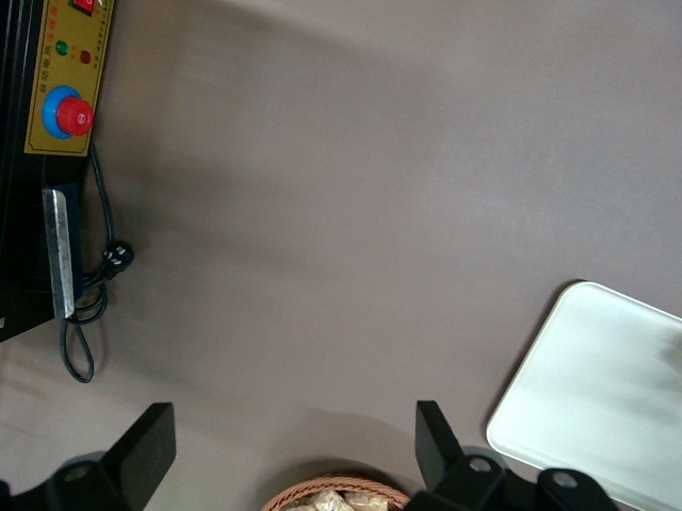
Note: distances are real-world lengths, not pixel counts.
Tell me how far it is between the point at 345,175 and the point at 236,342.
Estimated: 10.4 in.
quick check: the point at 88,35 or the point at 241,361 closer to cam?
The point at 88,35, it seems.
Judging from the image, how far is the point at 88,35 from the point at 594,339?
Around 27.0 in, point to point.
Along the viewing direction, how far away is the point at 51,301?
Its depth is about 19.8 in.
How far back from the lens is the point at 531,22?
I'd estimate 18.0 in.
